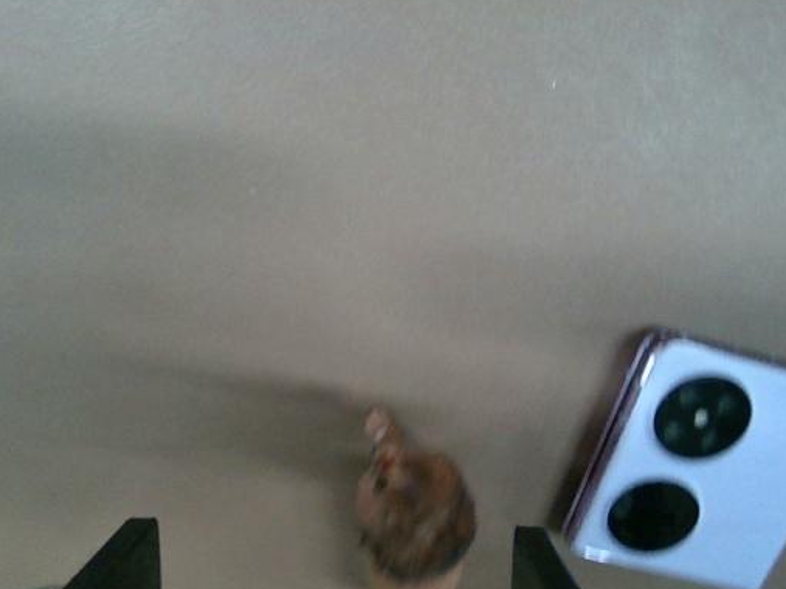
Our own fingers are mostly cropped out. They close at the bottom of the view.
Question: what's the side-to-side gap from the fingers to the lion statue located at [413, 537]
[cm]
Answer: right: 2.1

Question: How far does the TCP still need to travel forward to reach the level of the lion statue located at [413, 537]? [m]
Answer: 0.007

